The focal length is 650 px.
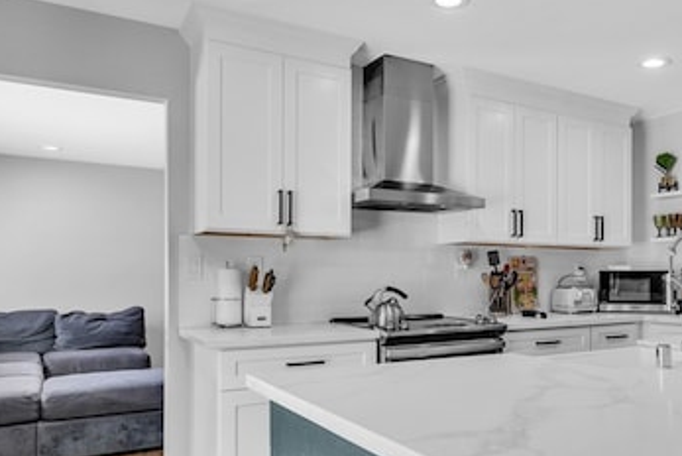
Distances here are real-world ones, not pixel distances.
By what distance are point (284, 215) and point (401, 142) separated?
0.85 m

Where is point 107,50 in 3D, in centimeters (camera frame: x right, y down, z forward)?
(-107, -82, 331)

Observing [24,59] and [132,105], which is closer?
[24,59]

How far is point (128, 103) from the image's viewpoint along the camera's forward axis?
15.7 ft

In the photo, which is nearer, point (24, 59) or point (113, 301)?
point (24, 59)

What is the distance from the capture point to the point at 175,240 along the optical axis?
3.39 meters

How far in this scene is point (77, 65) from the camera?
128 inches

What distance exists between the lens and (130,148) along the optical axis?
629 cm

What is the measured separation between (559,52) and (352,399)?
286 cm

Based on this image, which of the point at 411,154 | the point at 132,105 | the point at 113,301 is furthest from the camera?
the point at 113,301

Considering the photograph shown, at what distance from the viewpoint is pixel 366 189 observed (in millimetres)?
3477

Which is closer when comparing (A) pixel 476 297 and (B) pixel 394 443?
(B) pixel 394 443

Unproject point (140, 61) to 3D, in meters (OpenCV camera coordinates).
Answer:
(-0.94, -0.78, 3.37)

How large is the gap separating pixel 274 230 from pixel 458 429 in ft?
7.83

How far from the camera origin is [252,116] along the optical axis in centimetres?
328

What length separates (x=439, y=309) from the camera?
410 cm

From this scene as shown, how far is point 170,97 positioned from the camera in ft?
11.2

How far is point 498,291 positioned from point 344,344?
62.5 inches

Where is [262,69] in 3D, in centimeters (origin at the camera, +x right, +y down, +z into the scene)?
(-36, -76, 330)

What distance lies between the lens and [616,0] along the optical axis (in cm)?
286

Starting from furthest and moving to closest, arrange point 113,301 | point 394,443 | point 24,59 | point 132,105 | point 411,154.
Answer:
1. point 113,301
2. point 132,105
3. point 411,154
4. point 24,59
5. point 394,443

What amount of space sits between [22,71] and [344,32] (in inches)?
57.6

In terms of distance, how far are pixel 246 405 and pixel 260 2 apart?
1.78 meters
